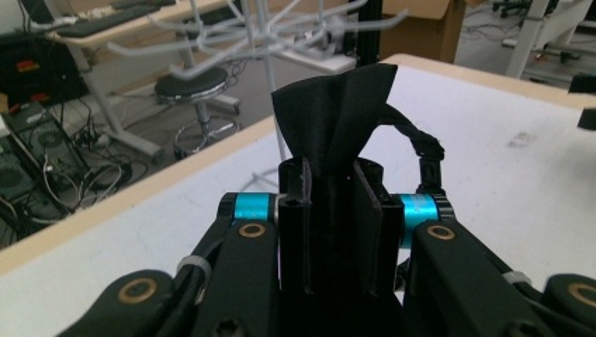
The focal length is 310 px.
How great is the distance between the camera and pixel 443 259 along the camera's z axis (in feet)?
0.206

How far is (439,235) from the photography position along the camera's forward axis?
0.072 meters

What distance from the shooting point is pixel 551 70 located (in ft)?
5.840

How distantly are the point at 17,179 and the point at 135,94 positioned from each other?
1212 millimetres

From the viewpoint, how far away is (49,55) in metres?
2.081

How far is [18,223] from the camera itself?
46.97 inches

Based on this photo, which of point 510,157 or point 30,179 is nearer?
point 510,157

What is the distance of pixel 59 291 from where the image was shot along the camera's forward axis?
30.7cm

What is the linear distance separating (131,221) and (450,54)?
2.156 m

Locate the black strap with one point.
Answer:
[338,114]

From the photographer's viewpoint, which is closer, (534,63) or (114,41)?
(114,41)

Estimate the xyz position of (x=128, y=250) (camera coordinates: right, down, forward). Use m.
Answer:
(-0.189, 0.092, 0.339)

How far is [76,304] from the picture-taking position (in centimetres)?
29.5

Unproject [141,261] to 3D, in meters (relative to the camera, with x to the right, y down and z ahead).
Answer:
(-0.169, 0.100, 0.327)

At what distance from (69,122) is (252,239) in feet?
7.728

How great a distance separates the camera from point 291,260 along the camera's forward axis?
3.17 inches

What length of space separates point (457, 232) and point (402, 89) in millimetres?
561
